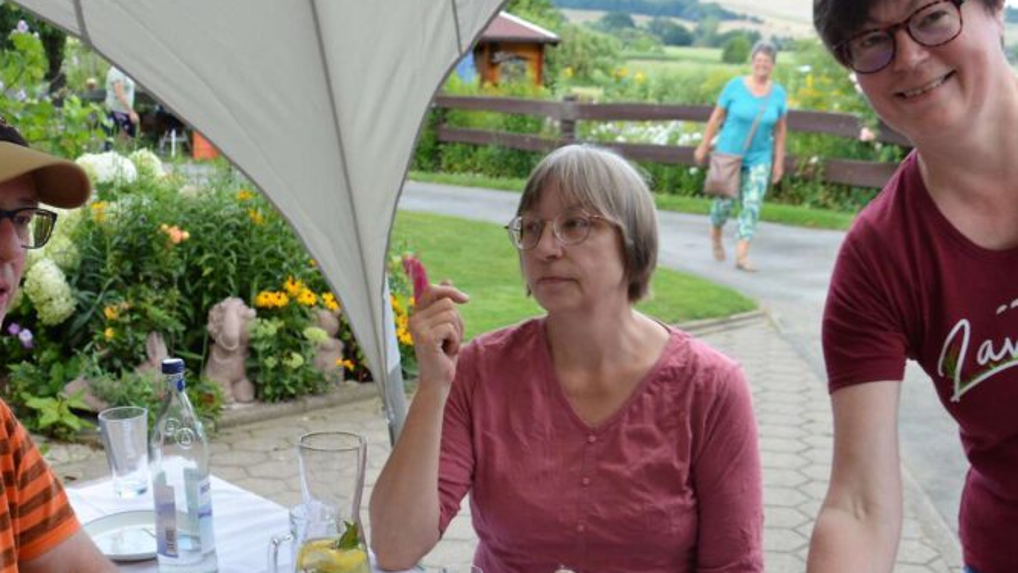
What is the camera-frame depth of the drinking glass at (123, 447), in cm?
257.2
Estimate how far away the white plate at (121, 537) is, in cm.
237.1
